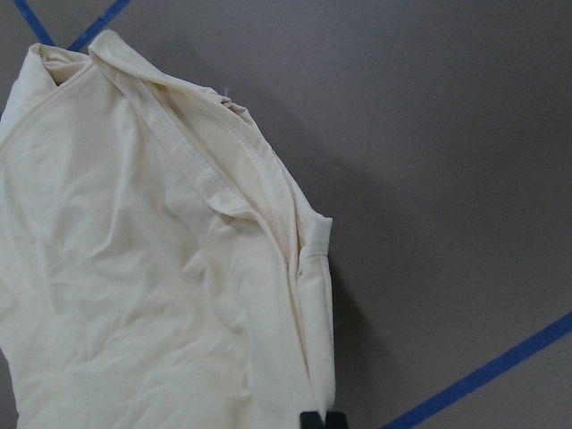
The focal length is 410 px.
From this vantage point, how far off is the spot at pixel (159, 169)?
approx. 31.4 centimetres
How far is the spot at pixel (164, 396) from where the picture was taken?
approx. 29.7 centimetres
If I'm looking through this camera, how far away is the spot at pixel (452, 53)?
approx. 28.1 centimetres
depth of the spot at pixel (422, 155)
approx. 28.4 centimetres
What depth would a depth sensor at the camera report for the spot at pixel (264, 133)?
approx. 31.2 centimetres
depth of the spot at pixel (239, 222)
approx. 29.0 centimetres
